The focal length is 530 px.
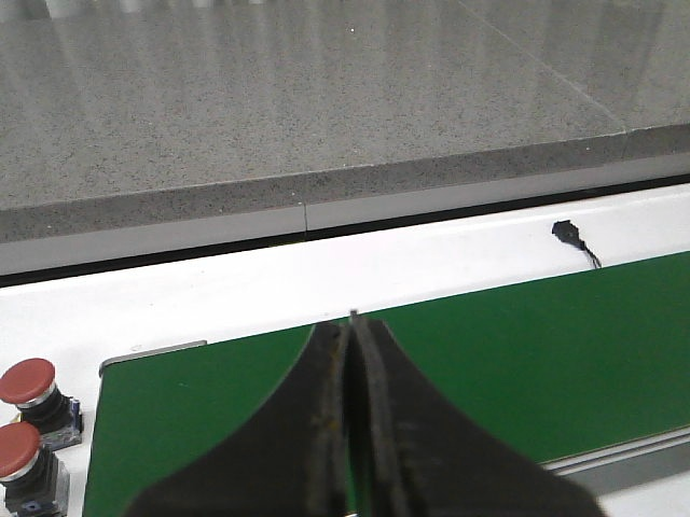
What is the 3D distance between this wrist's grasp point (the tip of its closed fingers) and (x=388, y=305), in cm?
42.7

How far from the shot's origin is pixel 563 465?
1.114 feet

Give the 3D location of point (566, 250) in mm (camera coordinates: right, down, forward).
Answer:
(245, 15, 593)

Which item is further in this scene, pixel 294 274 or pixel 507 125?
pixel 507 125

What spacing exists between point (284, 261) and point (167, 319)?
0.14m

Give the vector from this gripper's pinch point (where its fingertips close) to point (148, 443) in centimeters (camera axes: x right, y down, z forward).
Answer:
(-13.0, 10.4, 23.8)

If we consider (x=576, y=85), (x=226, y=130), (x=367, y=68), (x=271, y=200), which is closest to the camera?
(x=271, y=200)

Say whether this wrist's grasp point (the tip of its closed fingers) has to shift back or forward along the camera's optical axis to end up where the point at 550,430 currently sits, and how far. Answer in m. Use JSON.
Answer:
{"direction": "forward", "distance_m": 0.236}

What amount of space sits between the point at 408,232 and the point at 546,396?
0.29 metres

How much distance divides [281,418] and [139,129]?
0.63 metres

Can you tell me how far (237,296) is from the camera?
55.0 centimetres

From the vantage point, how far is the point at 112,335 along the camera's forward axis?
1.685 ft

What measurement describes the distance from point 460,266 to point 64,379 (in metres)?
0.40

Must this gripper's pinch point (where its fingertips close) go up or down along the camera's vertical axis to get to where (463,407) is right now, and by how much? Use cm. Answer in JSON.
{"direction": "down", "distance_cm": 8.5}

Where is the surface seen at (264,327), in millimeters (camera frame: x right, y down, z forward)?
(-79, 89, 519)

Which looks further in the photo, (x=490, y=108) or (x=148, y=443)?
(x=490, y=108)

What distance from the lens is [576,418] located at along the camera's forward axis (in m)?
0.36

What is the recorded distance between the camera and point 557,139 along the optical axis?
599 millimetres

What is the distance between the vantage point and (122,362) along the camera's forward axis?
0.40 meters

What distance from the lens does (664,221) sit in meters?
0.63

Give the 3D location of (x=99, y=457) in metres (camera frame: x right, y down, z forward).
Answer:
(-0.159, 0.142, 0.347)

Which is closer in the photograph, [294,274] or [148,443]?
[148,443]

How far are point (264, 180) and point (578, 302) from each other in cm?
31.8

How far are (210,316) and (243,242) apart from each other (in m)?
0.11

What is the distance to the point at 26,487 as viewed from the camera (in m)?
0.35

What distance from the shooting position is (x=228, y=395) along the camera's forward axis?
0.38 metres

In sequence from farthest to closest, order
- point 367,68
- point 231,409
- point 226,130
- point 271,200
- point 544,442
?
point 367,68
point 226,130
point 271,200
point 231,409
point 544,442
